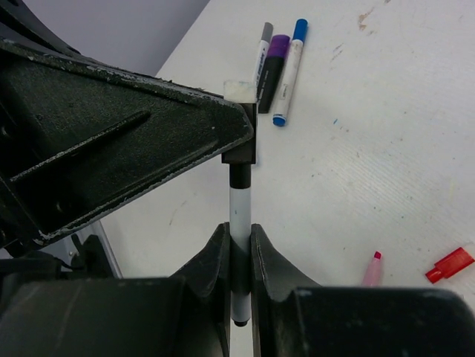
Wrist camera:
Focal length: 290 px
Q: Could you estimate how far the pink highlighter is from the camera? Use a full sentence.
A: Seen from the camera, the pink highlighter lies at a depth of 10 inches.
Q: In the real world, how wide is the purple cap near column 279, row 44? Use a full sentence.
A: The purple cap near column 279, row 44 is roughly 1 inch across.
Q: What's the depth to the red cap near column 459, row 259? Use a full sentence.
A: The range from the camera to the red cap near column 459, row 259 is 8 inches.
